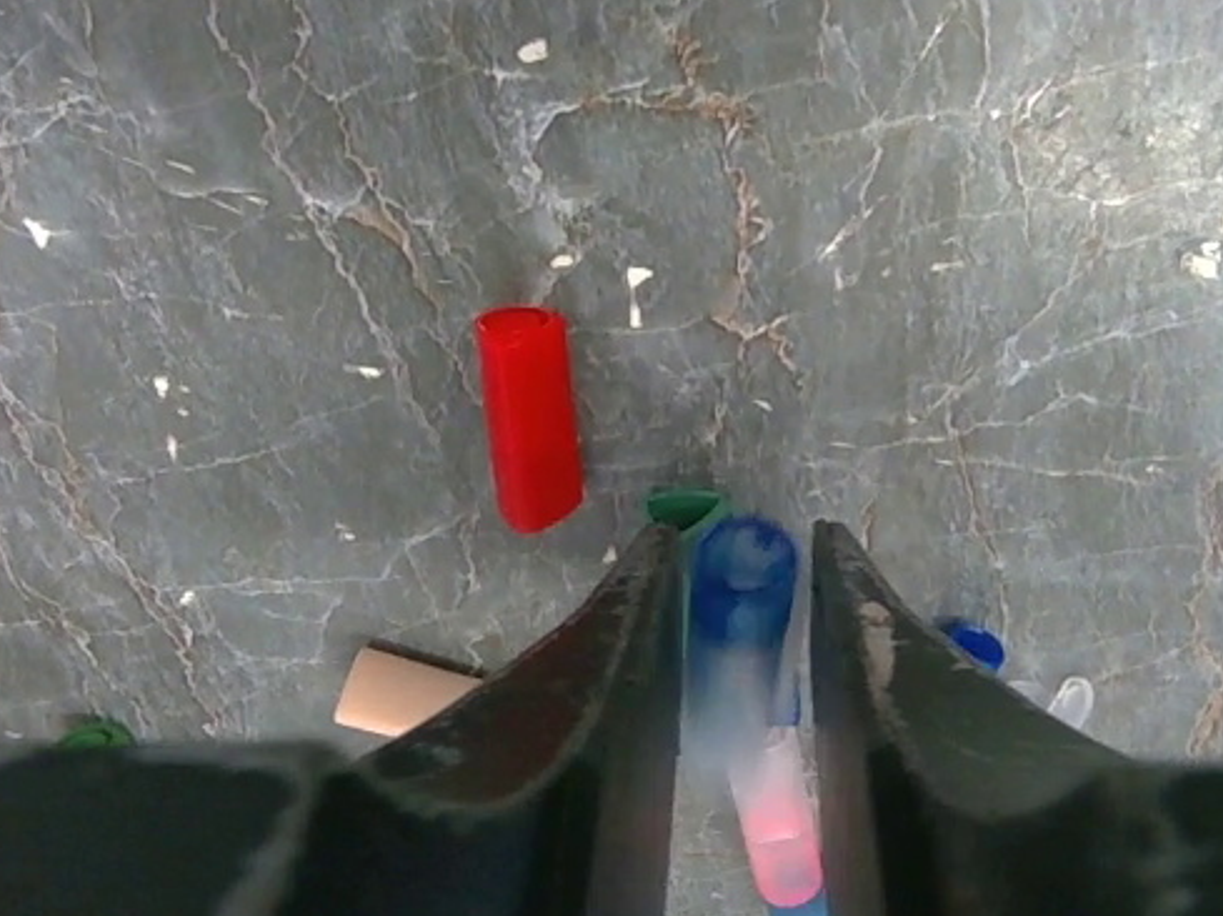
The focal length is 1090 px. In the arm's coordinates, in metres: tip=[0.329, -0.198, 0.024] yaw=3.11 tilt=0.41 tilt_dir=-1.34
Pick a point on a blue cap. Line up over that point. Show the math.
Blue cap: at (741, 579)
Going straight down, the gripper lands at: (756, 493)
Offset right in the picture ≈ -0.002 m
Offset up in the picture ≈ -0.009 m
Picture right, in the arm's axes = (cos(yaw), sin(yaw)) = (cos(3.11), sin(3.11)) = (-1.000, 0.032)
Picture up, in the arm's axes = (-sin(yaw), cos(yaw)) = (-0.032, -1.000)
Move = offset right × picture right + offset up × picture up = -0.002 × (-1.000, 0.032) + (-0.009) × (-0.032, -1.000) = (0.002, 0.009) m
Target = tip + move = (0.329, -0.198) + (0.002, 0.009) = (0.331, -0.189) m
Length of the move = √(0.002² + 0.009²) = 0.009 m
Lined up before the move (within 0.02 m)? 0.009 < 0.02, so yes
